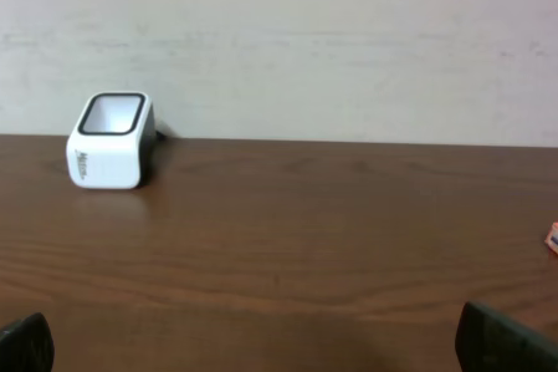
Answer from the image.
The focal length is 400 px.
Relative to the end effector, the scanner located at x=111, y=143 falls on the left.
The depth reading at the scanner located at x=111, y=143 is 455 mm.
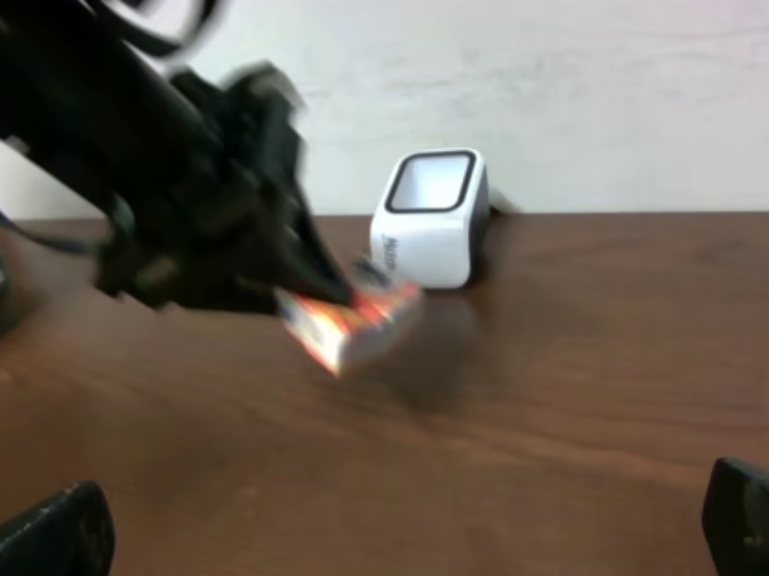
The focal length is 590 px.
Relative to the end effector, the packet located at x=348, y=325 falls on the left.
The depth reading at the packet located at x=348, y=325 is 282 mm.
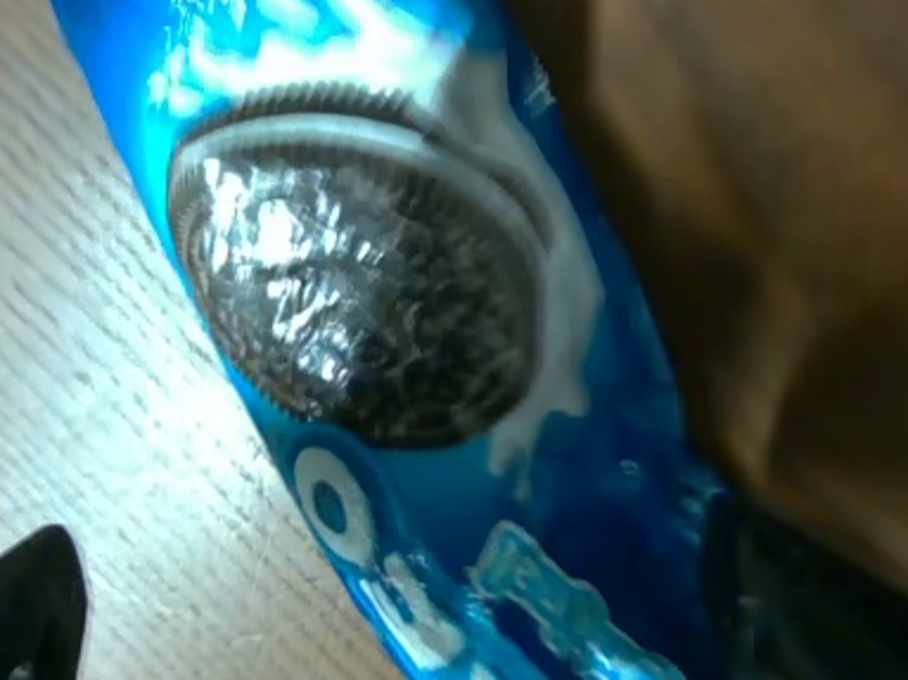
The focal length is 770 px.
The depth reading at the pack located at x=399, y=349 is 87 mm.
